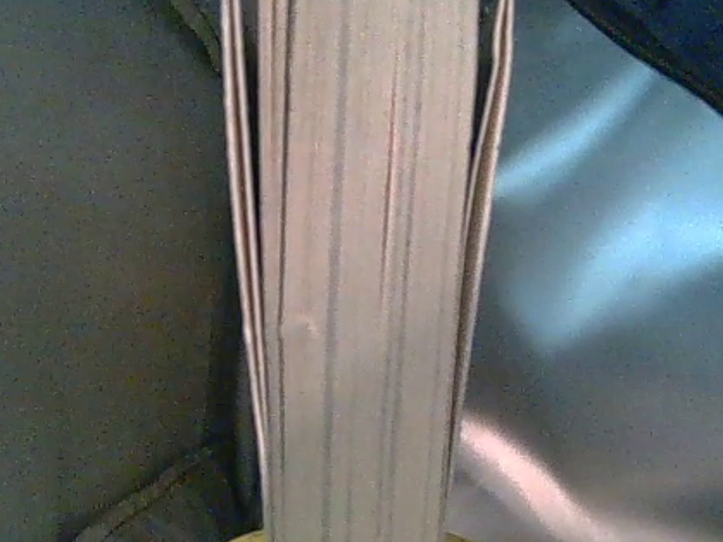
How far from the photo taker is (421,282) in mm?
56

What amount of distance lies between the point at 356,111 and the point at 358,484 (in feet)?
0.102

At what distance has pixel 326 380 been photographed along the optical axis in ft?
0.181

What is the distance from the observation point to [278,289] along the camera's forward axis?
0.052m

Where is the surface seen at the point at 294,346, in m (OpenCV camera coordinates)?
(-0.005, 0.006, 0.054)

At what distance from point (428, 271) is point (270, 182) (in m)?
0.015

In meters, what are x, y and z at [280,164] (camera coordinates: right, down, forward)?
(-0.006, -0.008, 0.051)

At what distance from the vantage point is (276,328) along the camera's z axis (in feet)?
0.175

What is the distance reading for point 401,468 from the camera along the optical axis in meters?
0.059

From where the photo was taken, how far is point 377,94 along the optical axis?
53 millimetres

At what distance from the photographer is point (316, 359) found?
0.054m

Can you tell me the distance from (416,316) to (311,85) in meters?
0.020

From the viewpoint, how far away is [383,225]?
0.054 m

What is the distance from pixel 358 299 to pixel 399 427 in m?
0.012

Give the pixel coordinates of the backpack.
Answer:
(7, 240)

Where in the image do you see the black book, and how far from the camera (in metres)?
(359,328), 0.055 metres
